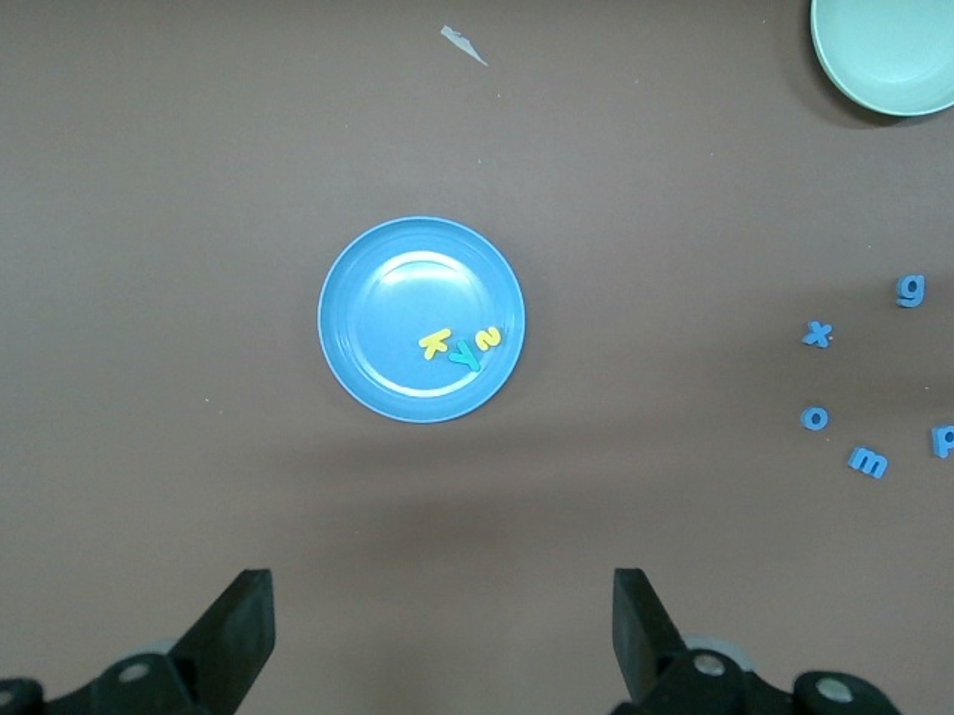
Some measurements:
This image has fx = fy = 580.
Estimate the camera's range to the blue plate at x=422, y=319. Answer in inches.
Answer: 22.5
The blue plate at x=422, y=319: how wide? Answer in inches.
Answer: 7.8
